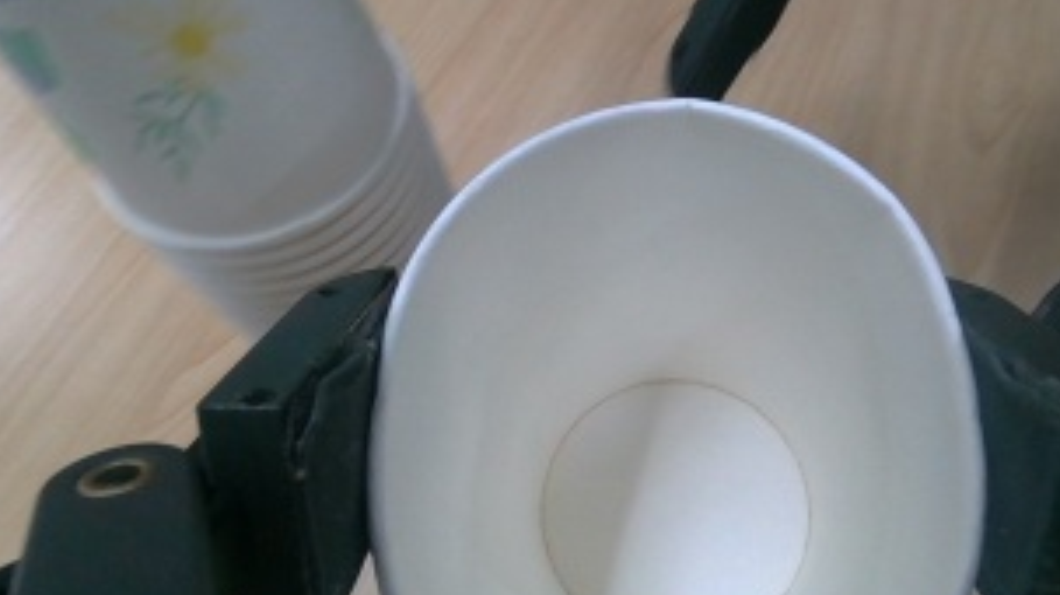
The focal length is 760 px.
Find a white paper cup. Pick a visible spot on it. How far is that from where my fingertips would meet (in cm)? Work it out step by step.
Where the fingertips would meet: pixel (666, 346), depth ≈ 11.2 cm
White paper cup: pixel (676, 488), depth ≈ 11.6 cm
Ahead = object depth − fingertip depth = 11.6 − 11.2 = 0.4 cm
Right of the fingertips ≈ 0.2 cm
Down from the fingertips ≈ 2.2 cm
Distance = √(ahead² + right² + down²) = √(0.4² + 0.2² + 2.2²) = 2.2 cm
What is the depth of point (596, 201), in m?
0.099
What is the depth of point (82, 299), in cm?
26.9
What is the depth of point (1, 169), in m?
0.299
